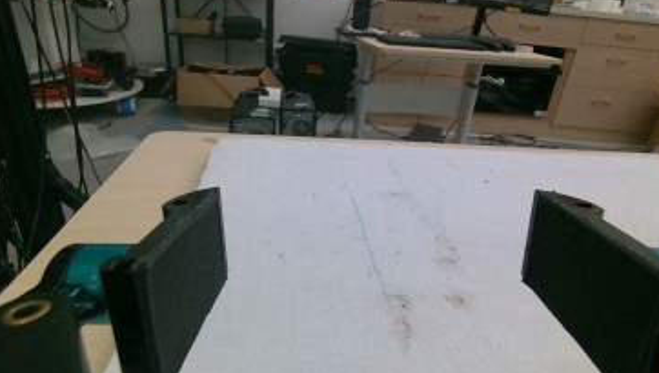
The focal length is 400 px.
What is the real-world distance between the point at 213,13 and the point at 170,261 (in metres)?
3.363

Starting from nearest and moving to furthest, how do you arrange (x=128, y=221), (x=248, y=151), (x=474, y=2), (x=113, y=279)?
1. (x=113, y=279)
2. (x=128, y=221)
3. (x=248, y=151)
4. (x=474, y=2)

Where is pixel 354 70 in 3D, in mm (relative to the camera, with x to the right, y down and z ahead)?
(171, -805, 2745)

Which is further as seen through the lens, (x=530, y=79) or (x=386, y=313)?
(x=530, y=79)

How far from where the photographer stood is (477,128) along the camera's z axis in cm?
285.5

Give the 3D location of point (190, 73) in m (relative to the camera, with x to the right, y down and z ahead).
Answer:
(-0.850, -0.689, 2.435)

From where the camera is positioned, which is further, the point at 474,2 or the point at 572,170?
the point at 474,2

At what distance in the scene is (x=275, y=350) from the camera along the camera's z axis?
0.193 metres

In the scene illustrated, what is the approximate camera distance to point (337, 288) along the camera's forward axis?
0.237 meters

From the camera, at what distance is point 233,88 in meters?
2.478

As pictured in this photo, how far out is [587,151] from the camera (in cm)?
51.0

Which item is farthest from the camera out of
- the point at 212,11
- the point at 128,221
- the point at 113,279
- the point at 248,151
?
the point at 212,11

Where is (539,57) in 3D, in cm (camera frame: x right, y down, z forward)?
(86.0, -52.9, 159.9)

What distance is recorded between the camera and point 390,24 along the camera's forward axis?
2530 mm

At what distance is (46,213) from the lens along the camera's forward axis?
1023 mm

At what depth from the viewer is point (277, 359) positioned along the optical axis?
18.8 centimetres

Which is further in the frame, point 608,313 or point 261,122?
point 261,122

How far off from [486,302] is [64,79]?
2.747m

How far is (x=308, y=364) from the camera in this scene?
0.613 ft

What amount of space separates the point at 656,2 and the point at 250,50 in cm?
303.1

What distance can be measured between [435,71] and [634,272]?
279.5 centimetres

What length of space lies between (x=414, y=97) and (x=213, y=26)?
164.9 centimetres

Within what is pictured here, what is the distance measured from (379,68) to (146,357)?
275.9 cm
